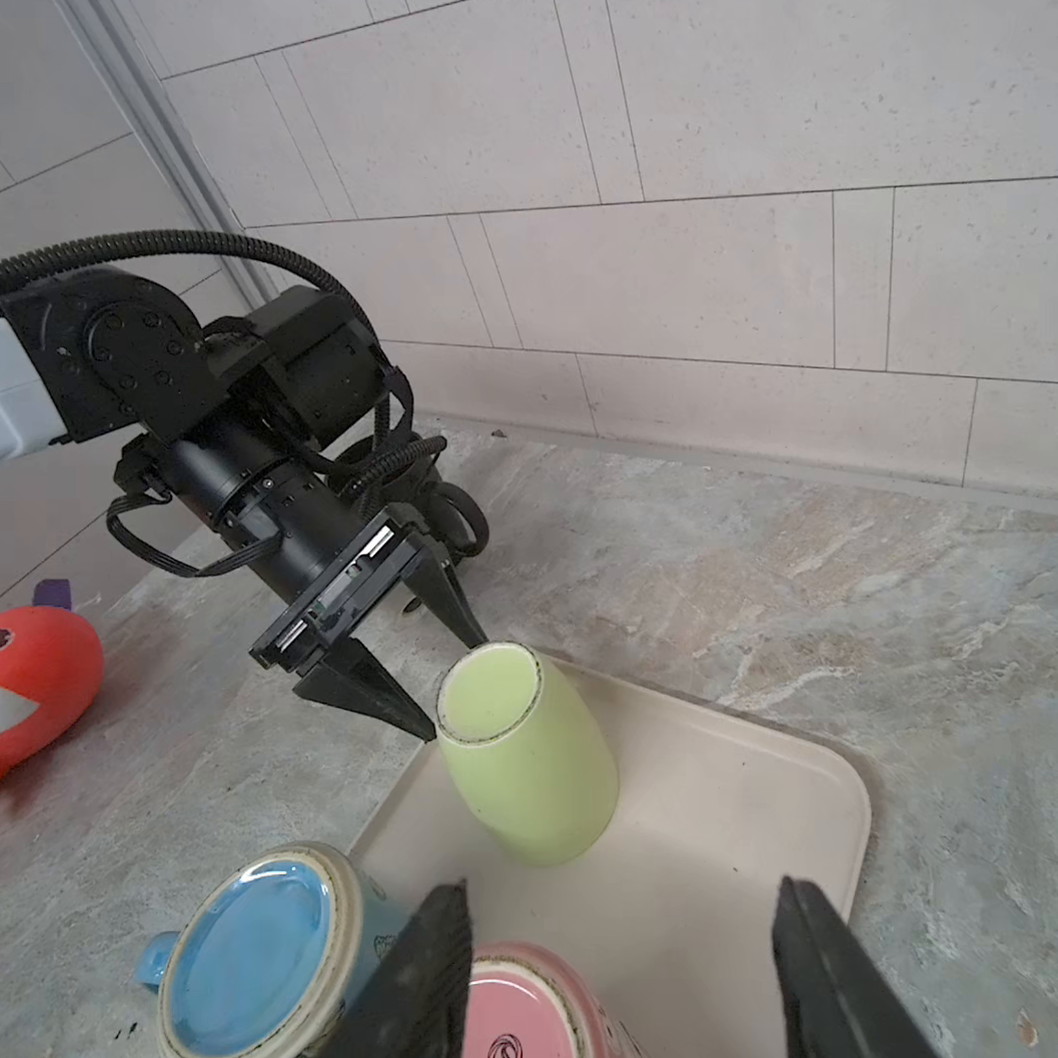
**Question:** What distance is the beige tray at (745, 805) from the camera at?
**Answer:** 38.0 cm

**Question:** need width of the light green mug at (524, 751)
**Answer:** 7.5 cm

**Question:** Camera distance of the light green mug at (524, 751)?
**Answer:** 33.1 cm

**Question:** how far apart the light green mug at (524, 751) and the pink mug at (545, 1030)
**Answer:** 12.1 cm

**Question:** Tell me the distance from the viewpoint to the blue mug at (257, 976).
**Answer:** 26.1 cm

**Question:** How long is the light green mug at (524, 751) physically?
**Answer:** 12.2 cm

